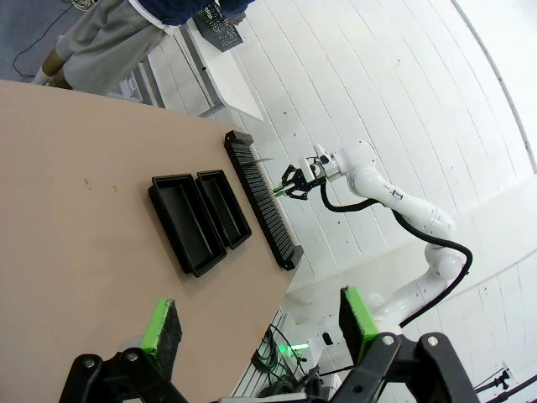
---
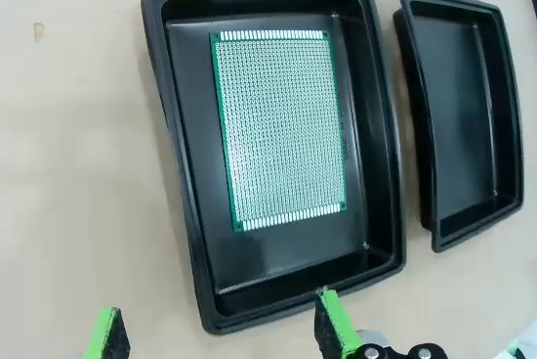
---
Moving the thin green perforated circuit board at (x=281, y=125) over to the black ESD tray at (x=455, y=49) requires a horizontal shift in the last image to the right.
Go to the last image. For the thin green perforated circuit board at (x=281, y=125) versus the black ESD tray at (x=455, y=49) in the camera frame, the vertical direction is down.
